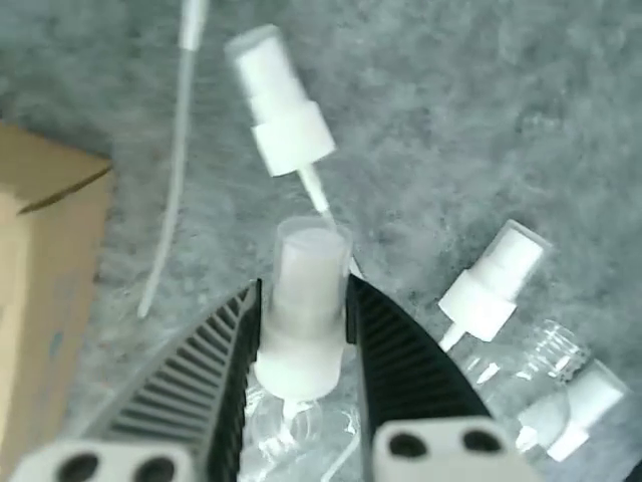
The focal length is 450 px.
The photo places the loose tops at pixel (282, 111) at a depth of 0.13m.
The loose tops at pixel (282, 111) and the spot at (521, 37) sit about 0.07m from each other.
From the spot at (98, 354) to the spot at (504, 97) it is 0.18m.
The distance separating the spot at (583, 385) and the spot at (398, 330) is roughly 0.13m.
